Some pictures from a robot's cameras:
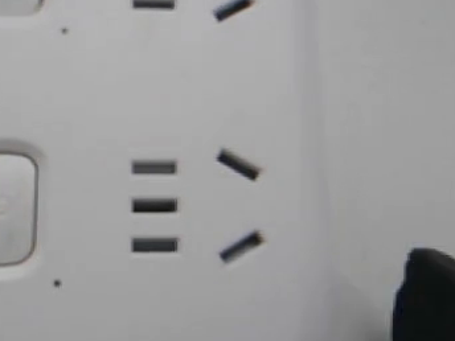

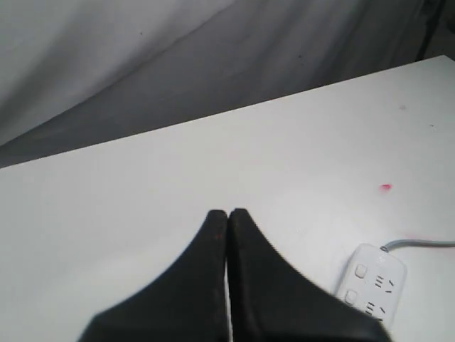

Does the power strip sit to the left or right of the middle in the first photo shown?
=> left
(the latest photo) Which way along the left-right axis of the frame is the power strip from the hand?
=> right
